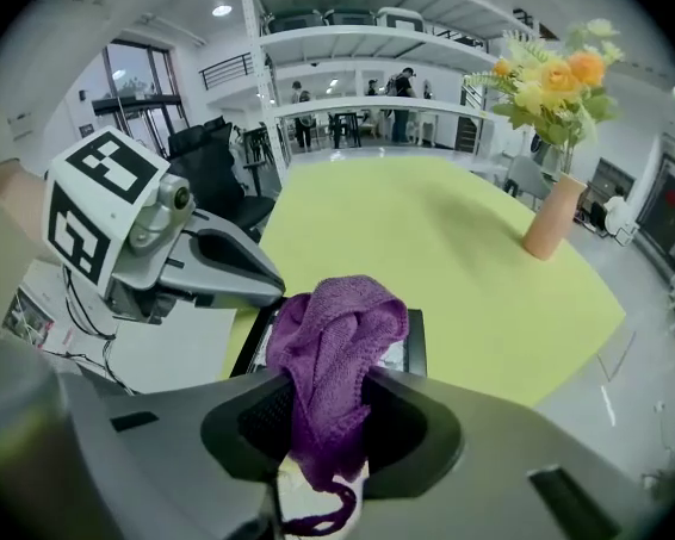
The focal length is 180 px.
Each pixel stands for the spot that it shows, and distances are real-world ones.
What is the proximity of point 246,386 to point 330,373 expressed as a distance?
1.59 inches

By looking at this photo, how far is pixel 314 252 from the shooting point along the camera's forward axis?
256 millimetres

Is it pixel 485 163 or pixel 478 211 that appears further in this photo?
pixel 485 163

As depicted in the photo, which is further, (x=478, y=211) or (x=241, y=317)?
(x=478, y=211)

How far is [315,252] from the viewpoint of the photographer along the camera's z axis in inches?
10.06

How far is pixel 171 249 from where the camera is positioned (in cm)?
9.9

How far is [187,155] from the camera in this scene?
39.74 inches

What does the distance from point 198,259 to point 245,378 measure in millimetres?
93

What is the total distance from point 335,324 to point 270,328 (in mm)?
95

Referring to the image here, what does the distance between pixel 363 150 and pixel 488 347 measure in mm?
1636

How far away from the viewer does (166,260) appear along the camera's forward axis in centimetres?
9.5

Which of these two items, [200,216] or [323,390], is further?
[200,216]

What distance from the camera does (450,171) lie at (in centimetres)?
50.5

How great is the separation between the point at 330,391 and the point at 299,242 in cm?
23.2

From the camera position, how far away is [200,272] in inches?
4.27

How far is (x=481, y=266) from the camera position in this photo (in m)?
0.204

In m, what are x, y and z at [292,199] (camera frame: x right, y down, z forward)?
(-0.106, -0.170, 0.412)

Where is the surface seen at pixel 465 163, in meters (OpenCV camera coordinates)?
(0.995, -0.831, 1.130)

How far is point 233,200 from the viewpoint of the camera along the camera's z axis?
1295 mm

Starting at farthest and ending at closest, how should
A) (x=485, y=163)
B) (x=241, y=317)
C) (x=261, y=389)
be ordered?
(x=485, y=163), (x=241, y=317), (x=261, y=389)

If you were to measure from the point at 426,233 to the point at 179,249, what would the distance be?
0.301 m

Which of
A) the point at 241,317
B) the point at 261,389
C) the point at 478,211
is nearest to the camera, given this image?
the point at 261,389

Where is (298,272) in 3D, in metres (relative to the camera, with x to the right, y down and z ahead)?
(-0.050, 0.003, 0.230)
